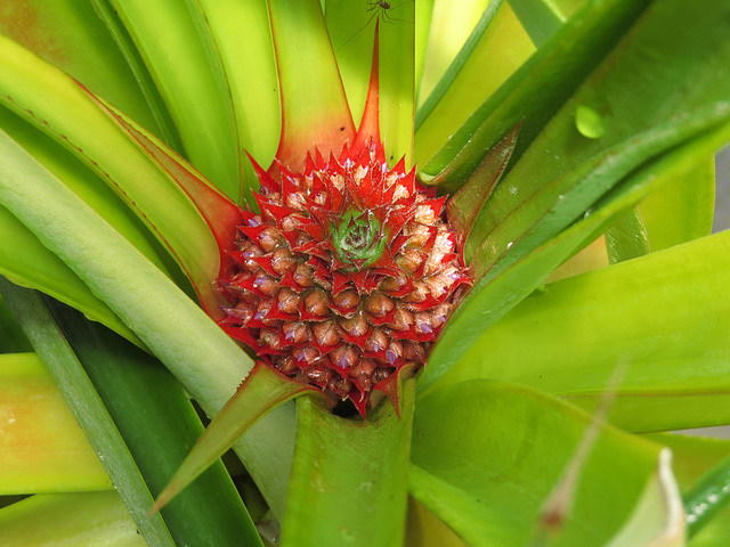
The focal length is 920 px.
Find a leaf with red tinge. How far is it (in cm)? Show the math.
Pixel: (200, 197)
Opposite edges: (79, 83), (220, 316)
Apparent size = √((220 - 79)² + (316 - 83)²) = 272 px
Real size ≈ 9.8 cm
Depth = focal length · real size / apparent size = 920 · 9.8 / 272 = 33.1 cm
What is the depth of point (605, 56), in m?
0.269
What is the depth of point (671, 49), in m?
0.249
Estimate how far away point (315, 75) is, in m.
0.353
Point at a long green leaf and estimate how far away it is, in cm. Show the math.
Pixel: (234, 424)
Opposite edges: (152, 508), (283, 375)
Apparent size = √((283 - 152)² + (508 - 375)²) = 187 px
Real size ≈ 5.5 cm
Depth = focal length · real size / apparent size = 920 · 5.5 / 187 = 27.1 cm
